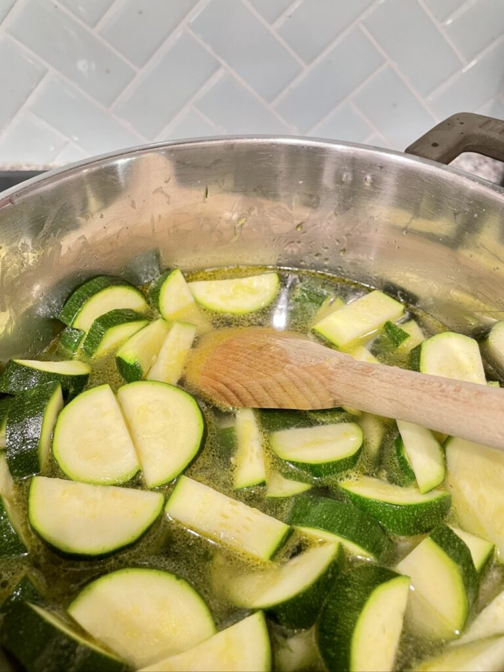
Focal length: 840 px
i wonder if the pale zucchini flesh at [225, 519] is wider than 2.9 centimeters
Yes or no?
no
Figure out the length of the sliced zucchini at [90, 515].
I'd guess 5 centimeters.
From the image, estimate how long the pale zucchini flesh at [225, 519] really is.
My estimate is 4 centimeters.
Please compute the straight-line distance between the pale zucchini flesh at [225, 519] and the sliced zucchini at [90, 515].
5 centimeters
